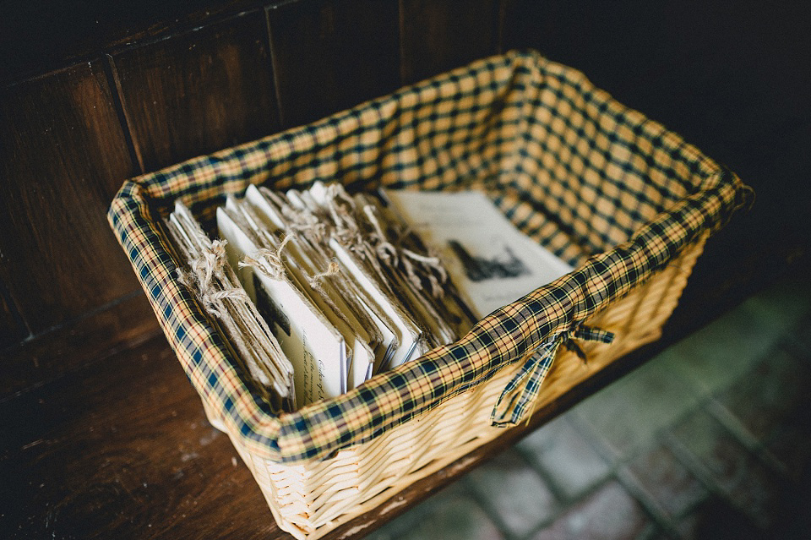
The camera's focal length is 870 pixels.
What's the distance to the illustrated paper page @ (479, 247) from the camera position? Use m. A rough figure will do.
0.53 metres
